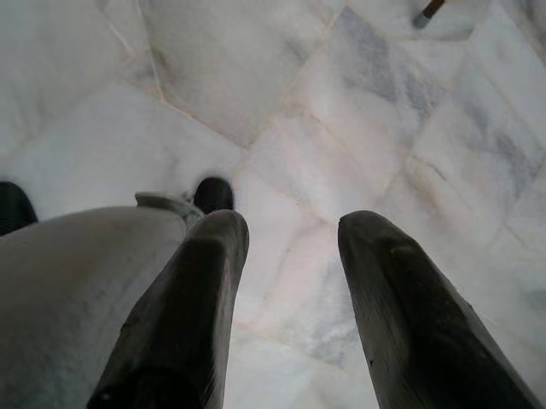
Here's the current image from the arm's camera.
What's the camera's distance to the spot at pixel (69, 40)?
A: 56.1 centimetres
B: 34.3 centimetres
A
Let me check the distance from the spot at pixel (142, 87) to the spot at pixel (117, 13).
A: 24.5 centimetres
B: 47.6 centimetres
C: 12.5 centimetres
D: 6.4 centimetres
C
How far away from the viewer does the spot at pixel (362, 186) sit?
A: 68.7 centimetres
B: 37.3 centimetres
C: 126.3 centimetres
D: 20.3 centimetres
A
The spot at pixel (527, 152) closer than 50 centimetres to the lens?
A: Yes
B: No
B
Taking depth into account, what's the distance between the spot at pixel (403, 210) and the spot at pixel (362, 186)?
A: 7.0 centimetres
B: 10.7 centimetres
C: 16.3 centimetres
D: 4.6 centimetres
B
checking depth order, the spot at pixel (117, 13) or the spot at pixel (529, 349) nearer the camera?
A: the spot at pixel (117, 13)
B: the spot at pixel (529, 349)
A
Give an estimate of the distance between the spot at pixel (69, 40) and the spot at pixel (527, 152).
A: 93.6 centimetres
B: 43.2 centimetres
A
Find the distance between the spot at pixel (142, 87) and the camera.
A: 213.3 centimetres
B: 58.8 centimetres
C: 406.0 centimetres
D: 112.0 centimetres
B
